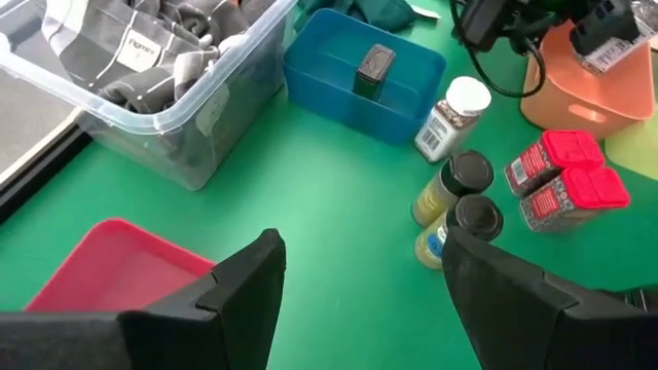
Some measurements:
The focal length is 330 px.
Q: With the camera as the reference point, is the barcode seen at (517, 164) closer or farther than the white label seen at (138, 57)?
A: Farther.
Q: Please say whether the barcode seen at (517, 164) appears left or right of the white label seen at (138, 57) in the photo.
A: Right.
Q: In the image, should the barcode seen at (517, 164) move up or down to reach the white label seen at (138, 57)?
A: Up.
